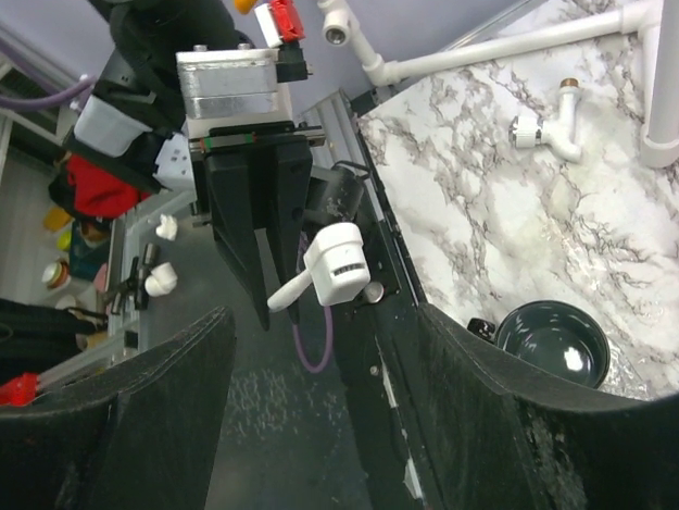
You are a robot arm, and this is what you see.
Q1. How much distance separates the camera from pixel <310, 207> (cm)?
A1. 48.4 cm

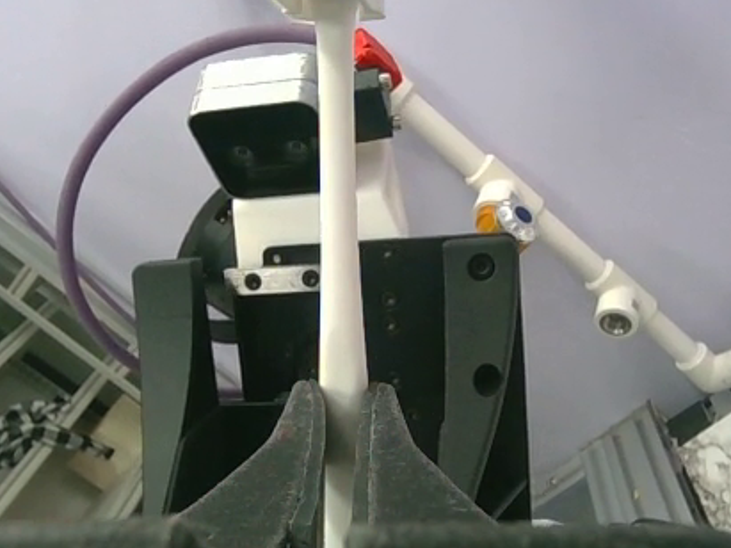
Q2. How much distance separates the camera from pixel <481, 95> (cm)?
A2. 60.5 cm

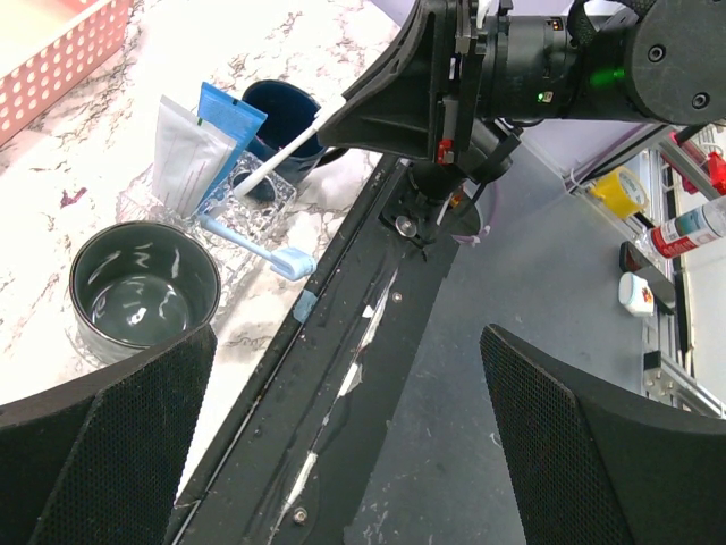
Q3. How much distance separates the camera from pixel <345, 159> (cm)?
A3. 55.3 cm

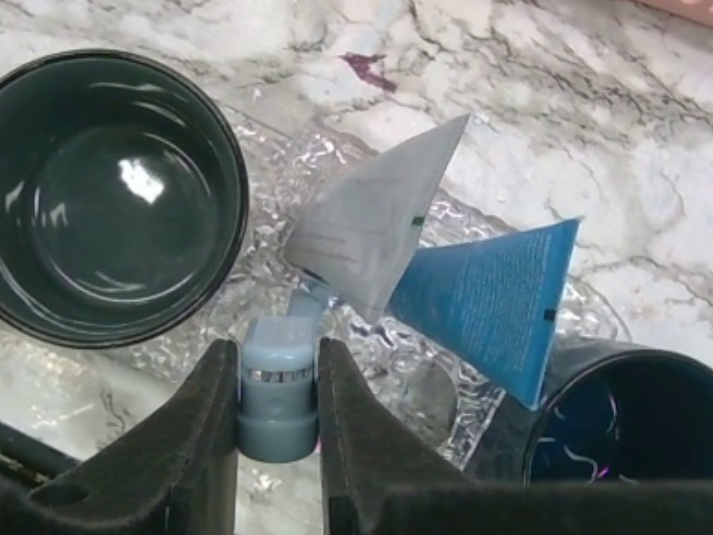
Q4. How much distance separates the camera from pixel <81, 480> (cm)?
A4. 7.8 cm

